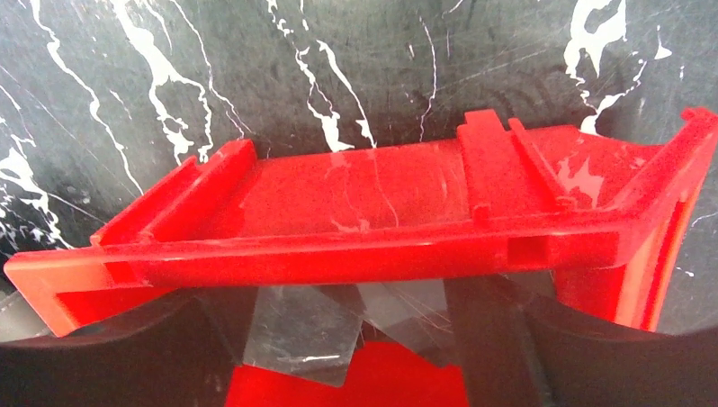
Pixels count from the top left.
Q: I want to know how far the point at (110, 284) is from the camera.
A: The depth is 3.6 inches.
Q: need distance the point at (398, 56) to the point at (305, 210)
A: Around 2.4 inches, point to point.
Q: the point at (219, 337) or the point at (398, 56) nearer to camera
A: The point at (219, 337) is the nearer one.
